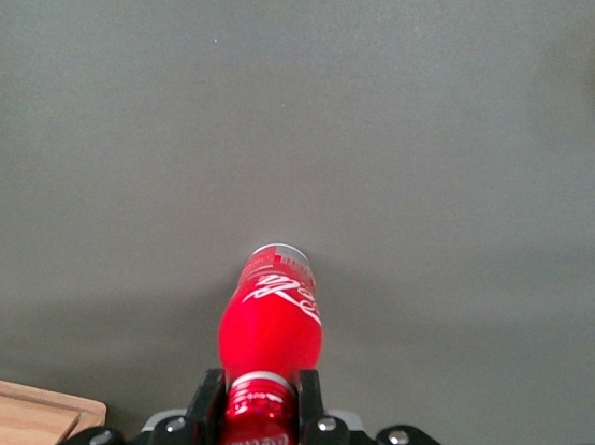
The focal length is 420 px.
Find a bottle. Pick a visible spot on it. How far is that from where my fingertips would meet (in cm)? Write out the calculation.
Where the fingertips would meet: at (255, 392), depth ≈ 15.5 cm
Bottle: at (271, 327), depth ≈ 17.7 cm
Ahead = object depth − fingertip depth = 17.7 − 15.5 = 2.2 cm
Right of the fingertips ≈ 0.5 cm
Down from the fingertips ≈ -2.0 cm
Straight-line distance = √(ahead² + right² + down²) = √(2.2² + 0.5² + (-2.0)²) = 3.0 cm
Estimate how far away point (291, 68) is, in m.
0.284
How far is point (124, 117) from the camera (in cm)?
28.5
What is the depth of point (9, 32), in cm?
27.2
